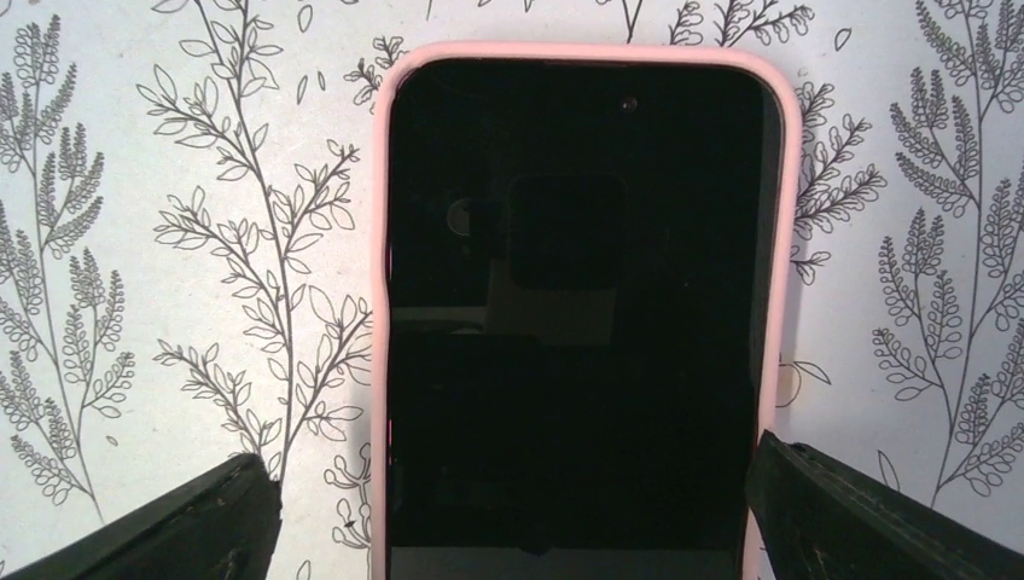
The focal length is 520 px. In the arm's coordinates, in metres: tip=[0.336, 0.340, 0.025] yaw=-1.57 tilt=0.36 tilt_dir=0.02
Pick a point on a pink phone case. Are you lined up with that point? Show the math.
Pink phone case: pixel (535, 51)
Spot straight below the gripper: (526, 453)
Offset right in the picture ~ 0.003 m
Offset up in the picture ~ 0.077 m
Picture right, in the arm's axes = (cos(yaw), sin(yaw)) = (cos(-1.57), sin(-1.57)) = (0.001, -1.000)
Picture up, in the arm's axes = (-sin(yaw), cos(yaw)) = (1.000, 0.001)
Move = offset right * picture right + offset up * picture up = 0.003 * (0.001, -1.000) + 0.077 * (1.000, 0.001) = (0.077, -0.003) m
Target = tip + move = (0.336, 0.340) + (0.077, -0.003) = (0.413, 0.337) m
Distance to move = sqrt(0.077**2 + (-0.003)**2) = 0.077 m
Lined up (within 0.02 m)? 0.077 >= 0.02, so no
